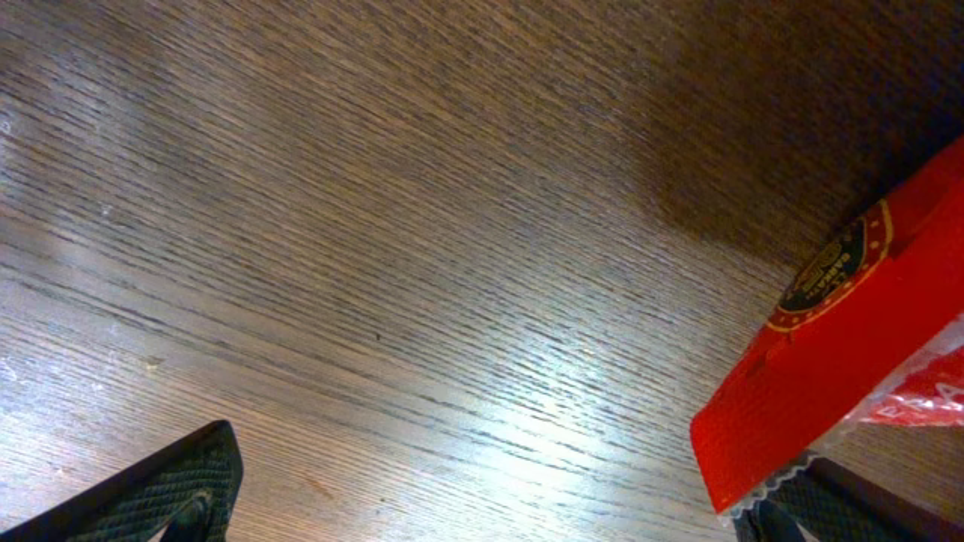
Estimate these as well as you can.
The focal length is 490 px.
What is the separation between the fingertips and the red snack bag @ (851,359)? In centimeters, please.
6.4
